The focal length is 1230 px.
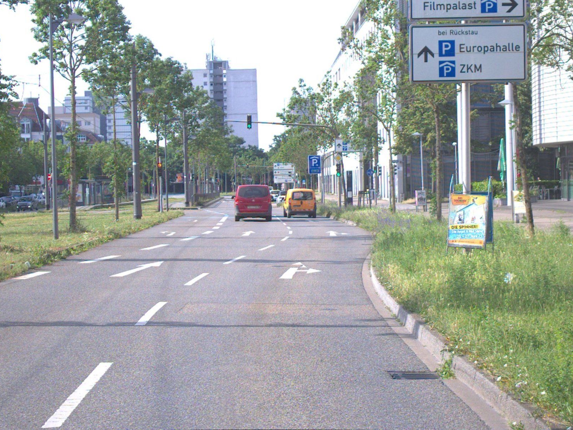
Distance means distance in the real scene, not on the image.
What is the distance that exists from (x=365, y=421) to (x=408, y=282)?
8.58 meters

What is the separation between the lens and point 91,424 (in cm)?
797

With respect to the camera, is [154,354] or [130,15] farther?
[130,15]

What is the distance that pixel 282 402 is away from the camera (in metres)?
8.91

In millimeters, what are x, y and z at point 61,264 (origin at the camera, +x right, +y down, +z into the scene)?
(-4547, 994, 24754)

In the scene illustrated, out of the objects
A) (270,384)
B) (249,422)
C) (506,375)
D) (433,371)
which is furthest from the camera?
(433,371)

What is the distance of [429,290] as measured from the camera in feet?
47.9

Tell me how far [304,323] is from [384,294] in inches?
163

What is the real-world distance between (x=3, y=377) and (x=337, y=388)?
2.73 metres

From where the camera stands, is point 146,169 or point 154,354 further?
point 146,169

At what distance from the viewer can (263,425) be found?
8.00 meters

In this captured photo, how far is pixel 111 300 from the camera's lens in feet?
55.9

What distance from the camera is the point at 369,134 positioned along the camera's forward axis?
75433mm

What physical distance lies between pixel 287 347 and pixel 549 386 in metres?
4.23

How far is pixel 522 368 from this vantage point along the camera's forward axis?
9019 millimetres

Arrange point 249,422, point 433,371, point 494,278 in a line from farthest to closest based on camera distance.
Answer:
point 494,278 > point 433,371 > point 249,422

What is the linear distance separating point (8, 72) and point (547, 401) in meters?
20.9

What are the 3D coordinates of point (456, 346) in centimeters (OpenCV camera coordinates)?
(149, 115, 1084)

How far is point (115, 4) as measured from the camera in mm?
37536

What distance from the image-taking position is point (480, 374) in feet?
31.5

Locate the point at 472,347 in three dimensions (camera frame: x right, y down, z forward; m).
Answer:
(1.59, 1.12, 10.48)

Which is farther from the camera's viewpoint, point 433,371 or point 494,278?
point 494,278

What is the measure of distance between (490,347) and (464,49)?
38.1 feet
